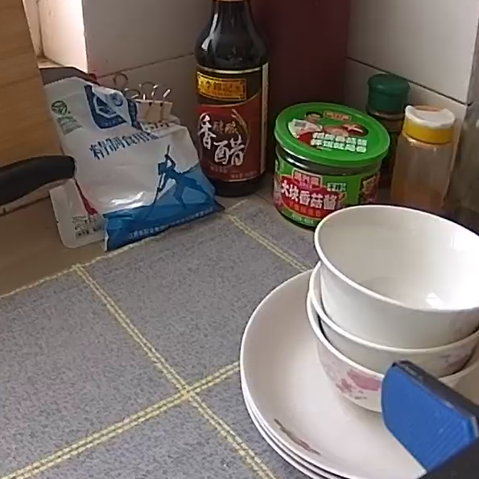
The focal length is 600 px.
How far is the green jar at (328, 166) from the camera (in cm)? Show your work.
Real span ≈ 9.4 cm
Edge pixels: (274, 166), (381, 166)
Span in the image = 381 - 274 = 107 px
Depth = focal length × real span / span in the image = 600 × 9.4 / 107 = 52.7 cm
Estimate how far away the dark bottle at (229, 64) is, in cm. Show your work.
Real span ≈ 6.3 cm
Edge pixels: (196, 64), (267, 64)
Span in the image = 267 - 196 = 71 px
Depth = focal length × real span / span in the image = 600 × 6.3 / 71 = 53.2 cm
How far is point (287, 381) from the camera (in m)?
0.364
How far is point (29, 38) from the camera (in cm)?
47.0
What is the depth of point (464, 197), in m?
0.488
